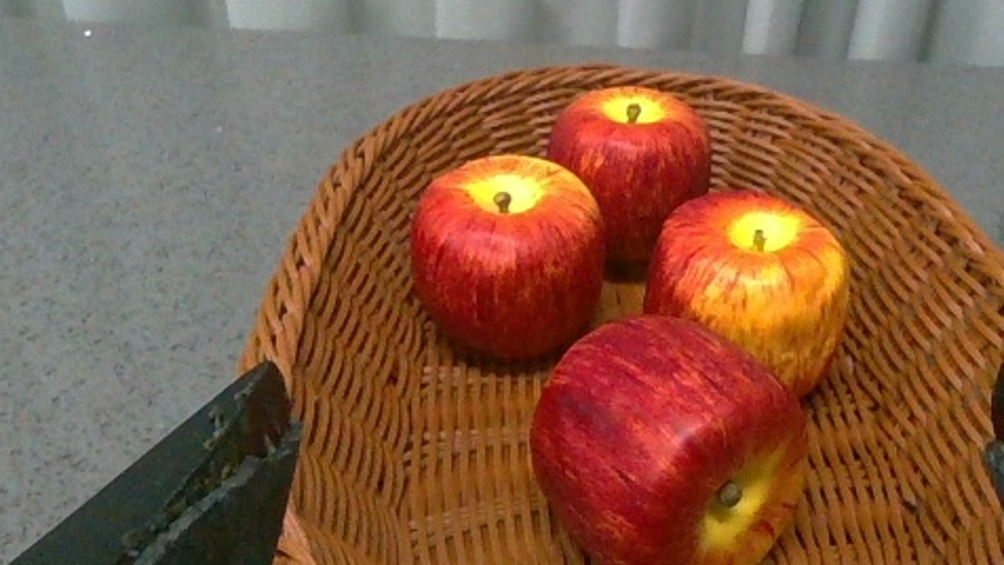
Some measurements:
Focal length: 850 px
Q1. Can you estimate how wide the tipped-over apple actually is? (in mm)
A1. 75 mm.

